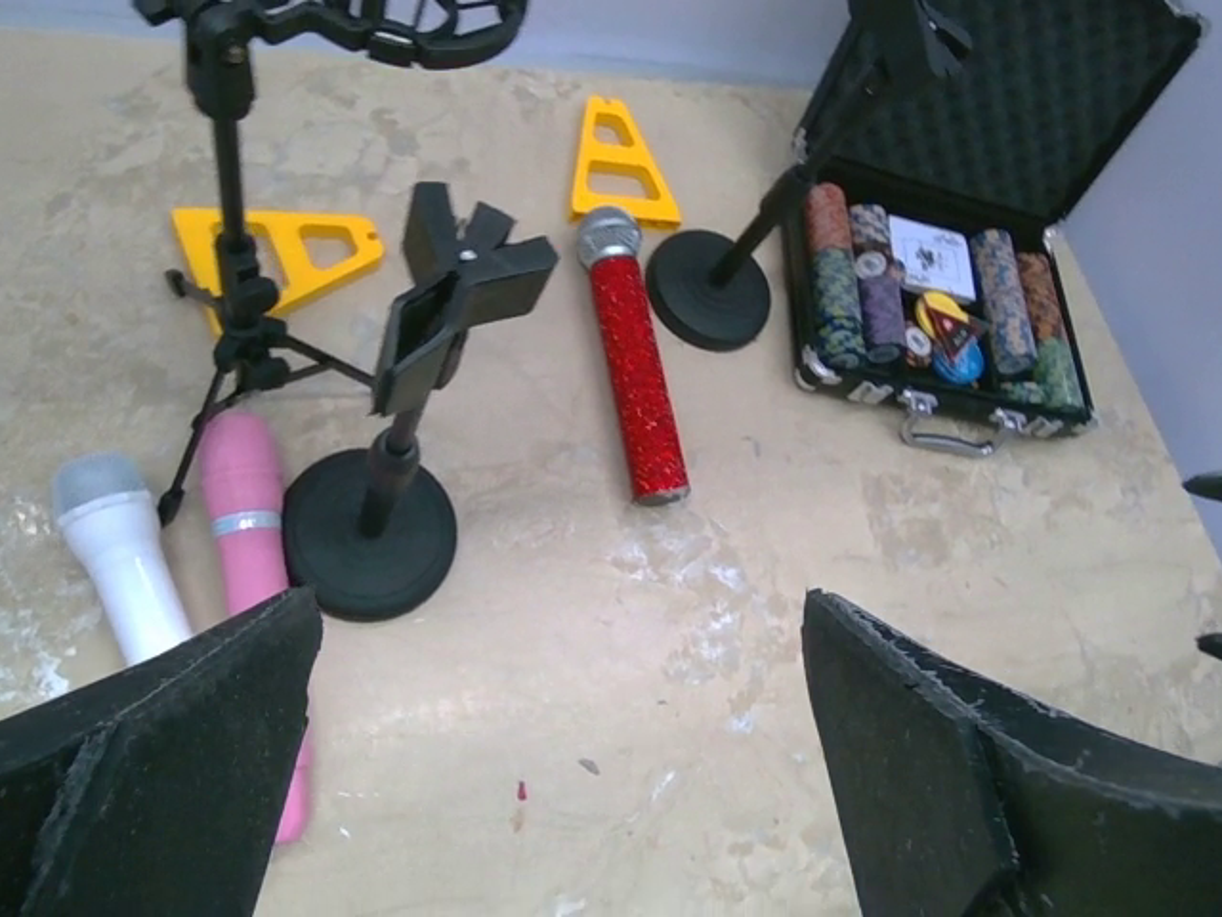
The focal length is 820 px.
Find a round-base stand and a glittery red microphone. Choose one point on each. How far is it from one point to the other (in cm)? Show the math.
Round-base stand: pixel (375, 577), depth: about 49.0 cm
Glittery red microphone: pixel (611, 237), depth: about 60.9 cm
Difference in the image plane: about 27.6 cm
Depth difference = 60.9 - 49.0 = 11.9 cm
Distance = sqrt(difference in the image plane^2 + depth difference^2) = sqrt(27.6^2 + 11.9^2) = 30.1 cm
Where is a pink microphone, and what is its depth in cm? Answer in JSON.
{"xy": [239, 478], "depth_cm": 45.8}
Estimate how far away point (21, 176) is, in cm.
52.0
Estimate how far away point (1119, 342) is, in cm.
86.7
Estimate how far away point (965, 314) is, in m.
0.748
